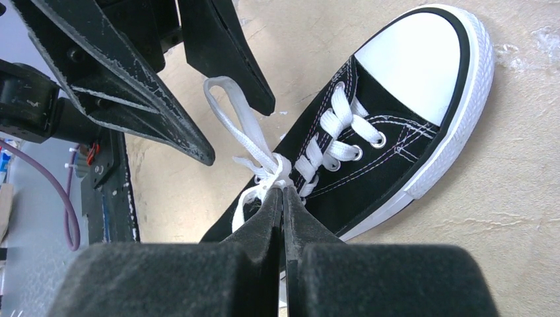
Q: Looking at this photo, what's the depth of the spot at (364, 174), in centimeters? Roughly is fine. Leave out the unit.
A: 16
